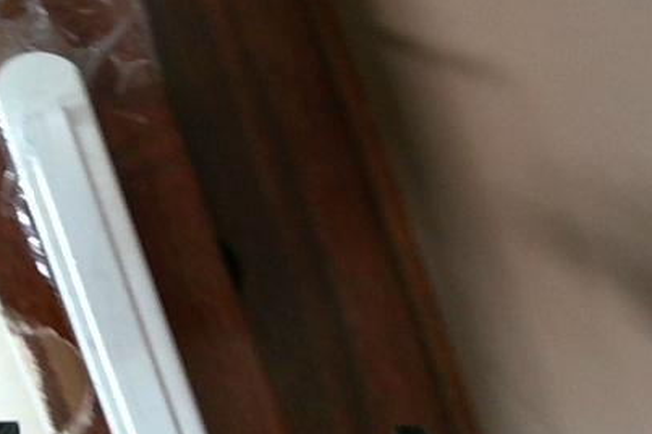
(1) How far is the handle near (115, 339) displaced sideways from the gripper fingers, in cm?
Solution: 3.1 to the left
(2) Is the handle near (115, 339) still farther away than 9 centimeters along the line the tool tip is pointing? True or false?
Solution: False.
